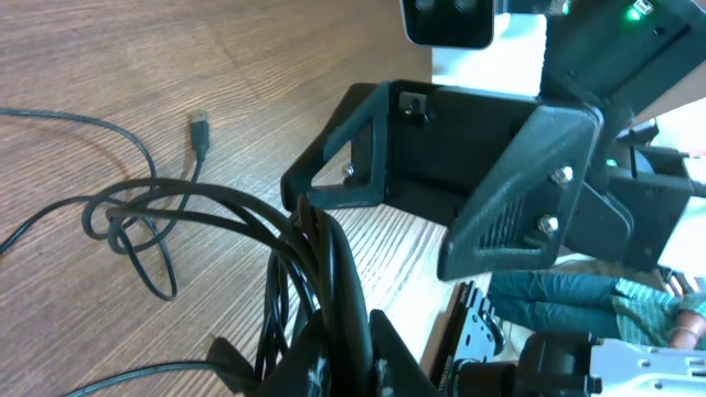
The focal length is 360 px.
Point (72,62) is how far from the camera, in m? roughly 0.262 metres
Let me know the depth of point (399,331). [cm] roughly 39.9 centimetres
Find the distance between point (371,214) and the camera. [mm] roughly 426 millimetres
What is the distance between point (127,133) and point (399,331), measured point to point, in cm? roughly 32.5 centimetres
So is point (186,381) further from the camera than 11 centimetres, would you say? yes
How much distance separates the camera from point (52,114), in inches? roughly 9.6 inches
